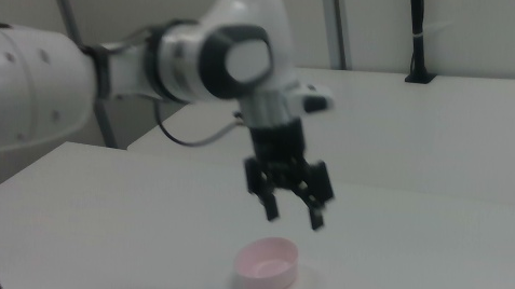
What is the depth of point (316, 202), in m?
0.907
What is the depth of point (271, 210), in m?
0.996
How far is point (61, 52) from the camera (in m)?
0.605
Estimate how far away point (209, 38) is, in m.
0.752
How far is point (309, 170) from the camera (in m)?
0.888
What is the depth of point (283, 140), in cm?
88.5
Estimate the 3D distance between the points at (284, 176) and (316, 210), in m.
0.066
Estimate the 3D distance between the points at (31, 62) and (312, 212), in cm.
44.3
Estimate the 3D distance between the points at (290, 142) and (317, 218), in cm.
11.6
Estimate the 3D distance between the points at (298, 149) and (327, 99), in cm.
8.0
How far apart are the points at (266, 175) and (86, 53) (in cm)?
29.8
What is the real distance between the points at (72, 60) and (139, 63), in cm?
20.1
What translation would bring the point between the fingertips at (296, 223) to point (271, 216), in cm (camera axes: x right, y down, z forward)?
-3.9, -1.1, 2.0
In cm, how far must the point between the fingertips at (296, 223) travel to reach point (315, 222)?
5.2
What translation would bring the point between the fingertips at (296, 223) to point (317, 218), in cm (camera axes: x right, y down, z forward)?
3.3, -0.8, -4.8
